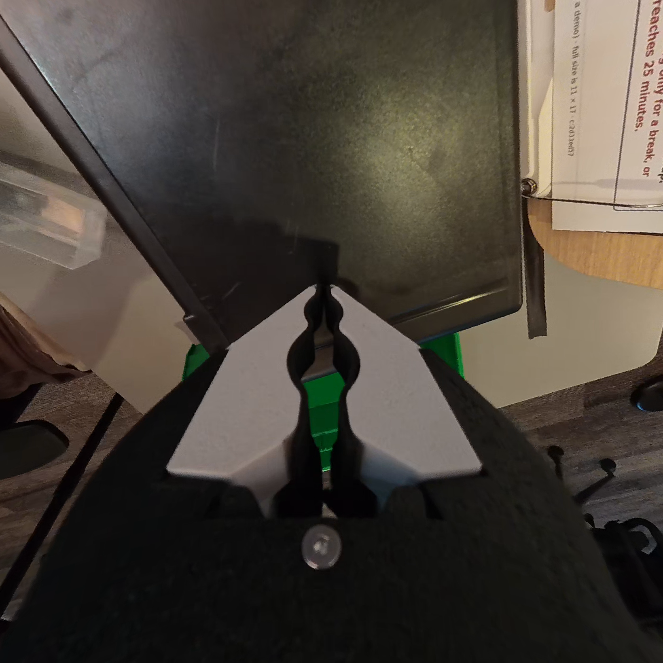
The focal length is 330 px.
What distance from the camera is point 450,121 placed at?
117 mm

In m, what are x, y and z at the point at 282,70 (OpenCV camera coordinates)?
(-0.016, -0.086, 0.104)

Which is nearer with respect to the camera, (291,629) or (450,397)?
(291,629)

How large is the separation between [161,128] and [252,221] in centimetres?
4.3

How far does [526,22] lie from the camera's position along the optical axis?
0.563 feet

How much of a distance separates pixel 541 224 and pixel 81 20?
275 millimetres

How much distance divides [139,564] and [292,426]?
1.35 inches

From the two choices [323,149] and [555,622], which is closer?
[555,622]

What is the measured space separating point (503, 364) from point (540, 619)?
19.91 inches

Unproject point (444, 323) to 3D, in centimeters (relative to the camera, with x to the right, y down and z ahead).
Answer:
(5.9, -0.5, 17.1)

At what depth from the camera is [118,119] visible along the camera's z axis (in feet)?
0.353

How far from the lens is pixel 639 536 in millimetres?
1499

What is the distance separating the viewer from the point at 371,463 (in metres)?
0.070

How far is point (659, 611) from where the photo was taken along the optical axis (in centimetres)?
127.2

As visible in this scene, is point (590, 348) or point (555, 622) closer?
point (555, 622)

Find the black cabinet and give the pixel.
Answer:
(295, 101)

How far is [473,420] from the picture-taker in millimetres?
75

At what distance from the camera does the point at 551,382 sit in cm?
52.5
